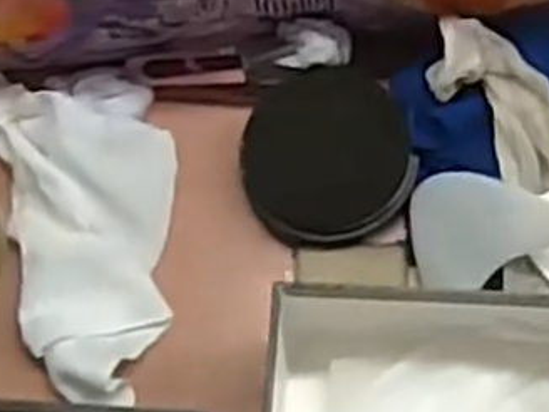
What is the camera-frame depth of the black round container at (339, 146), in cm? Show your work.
Opposite edges: (323, 66), (323, 249)
Actual size across the line of sight ≈ 9.7 cm
Apparent size = 249 − 66 = 183 px
Focal length ≈ 1220 px
Distance from the camera = focal length × actual size ÷ apparent size = 1220 × 9.7 ÷ 183 = 64.7 cm
